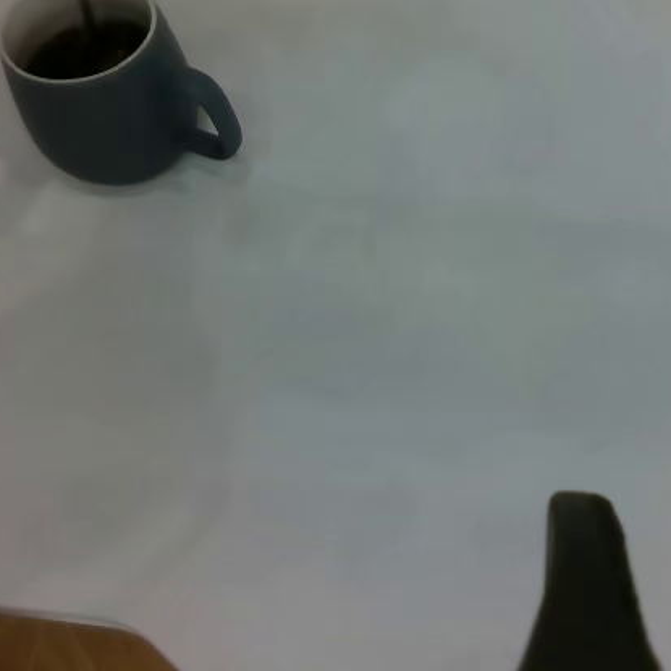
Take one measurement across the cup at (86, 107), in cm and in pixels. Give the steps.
Real size ≈ 9.7 cm
Edges: (37, 146), (175, 39)
Size in pixels = √((175 − 37)² + (146 − 39)²) = 175 px
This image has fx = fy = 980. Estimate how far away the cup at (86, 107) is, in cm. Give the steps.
Depth = focal length × real size / size in pixels = 980 × 9.7 / 175 = 54.3 cm
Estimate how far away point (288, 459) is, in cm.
48.4
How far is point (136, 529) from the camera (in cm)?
46.6
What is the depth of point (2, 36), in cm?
51.0
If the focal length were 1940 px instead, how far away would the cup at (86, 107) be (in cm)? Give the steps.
Depth = focal length × real size / size in pixels = 1940 × 9.7 / 175 = 107.5 cm
